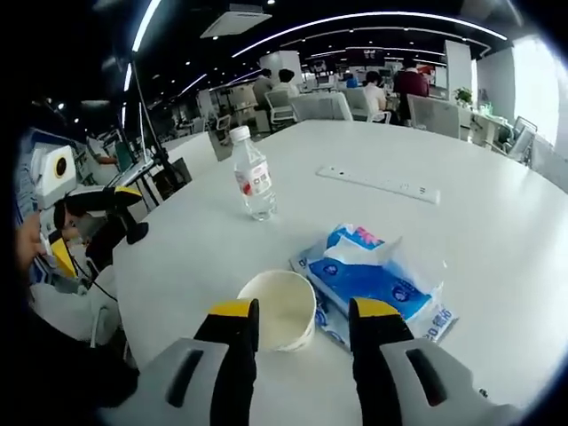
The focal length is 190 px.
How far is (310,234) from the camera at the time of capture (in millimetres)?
325

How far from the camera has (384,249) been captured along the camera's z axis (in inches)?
6.61

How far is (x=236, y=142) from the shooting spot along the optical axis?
28.3 centimetres

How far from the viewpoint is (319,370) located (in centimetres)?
15.7

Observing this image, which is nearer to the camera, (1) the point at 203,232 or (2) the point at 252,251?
(2) the point at 252,251

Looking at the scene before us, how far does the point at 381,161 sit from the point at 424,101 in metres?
1.046

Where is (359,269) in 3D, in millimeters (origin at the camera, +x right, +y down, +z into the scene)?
(70, 61, 200)

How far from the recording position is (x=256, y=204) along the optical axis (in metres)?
0.348

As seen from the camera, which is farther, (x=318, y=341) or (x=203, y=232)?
(x=203, y=232)

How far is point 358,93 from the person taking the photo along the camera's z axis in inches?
76.99

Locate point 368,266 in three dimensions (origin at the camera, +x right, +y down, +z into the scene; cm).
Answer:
(7.9, 5.7, 19.6)

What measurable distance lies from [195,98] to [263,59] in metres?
2.165

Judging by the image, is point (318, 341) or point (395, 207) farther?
point (395, 207)

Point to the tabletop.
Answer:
(497,213)

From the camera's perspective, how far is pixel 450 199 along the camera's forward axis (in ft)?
1.058

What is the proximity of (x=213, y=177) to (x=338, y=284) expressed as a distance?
58.1cm

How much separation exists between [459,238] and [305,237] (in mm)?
288

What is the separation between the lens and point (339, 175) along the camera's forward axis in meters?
0.463
